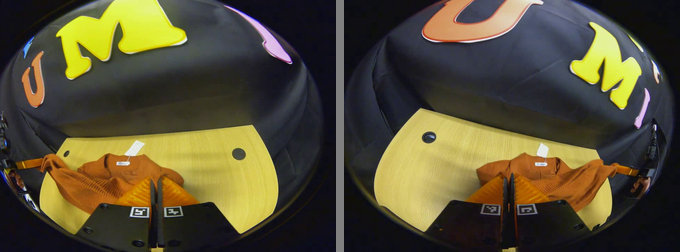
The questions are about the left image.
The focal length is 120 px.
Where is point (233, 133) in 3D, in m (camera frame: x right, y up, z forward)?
(0.279, -0.035, 0.413)

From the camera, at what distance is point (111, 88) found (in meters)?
0.257

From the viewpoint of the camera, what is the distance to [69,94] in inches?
9.91

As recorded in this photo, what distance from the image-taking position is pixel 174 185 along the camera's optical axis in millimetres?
111

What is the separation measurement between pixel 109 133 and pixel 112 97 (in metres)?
0.246

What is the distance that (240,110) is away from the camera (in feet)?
1.119

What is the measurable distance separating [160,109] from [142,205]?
29.8 cm

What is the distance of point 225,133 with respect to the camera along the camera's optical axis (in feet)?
1.389

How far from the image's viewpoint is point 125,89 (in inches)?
10.44

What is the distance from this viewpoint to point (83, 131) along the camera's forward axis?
0.442m

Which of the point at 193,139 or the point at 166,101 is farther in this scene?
the point at 193,139

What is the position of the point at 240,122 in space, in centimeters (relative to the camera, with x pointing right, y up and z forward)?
(31.2, 1.7, 40.7)

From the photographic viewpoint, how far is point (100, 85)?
0.247 meters

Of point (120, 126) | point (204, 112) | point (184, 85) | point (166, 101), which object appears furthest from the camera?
point (120, 126)

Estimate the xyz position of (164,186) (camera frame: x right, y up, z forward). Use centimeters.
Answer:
(-0.2, -7.7, 11.0)

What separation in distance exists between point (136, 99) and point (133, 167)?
0.251 m

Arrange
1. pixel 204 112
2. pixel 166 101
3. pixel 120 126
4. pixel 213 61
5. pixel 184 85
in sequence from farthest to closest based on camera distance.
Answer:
pixel 120 126
pixel 204 112
pixel 166 101
pixel 184 85
pixel 213 61

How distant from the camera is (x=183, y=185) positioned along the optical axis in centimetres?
28.8

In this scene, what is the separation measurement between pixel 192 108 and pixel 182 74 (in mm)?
129

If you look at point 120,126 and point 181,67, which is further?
point 120,126

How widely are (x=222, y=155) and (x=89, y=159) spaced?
1.828 ft

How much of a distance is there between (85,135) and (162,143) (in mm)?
431

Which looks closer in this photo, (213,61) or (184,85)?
(213,61)
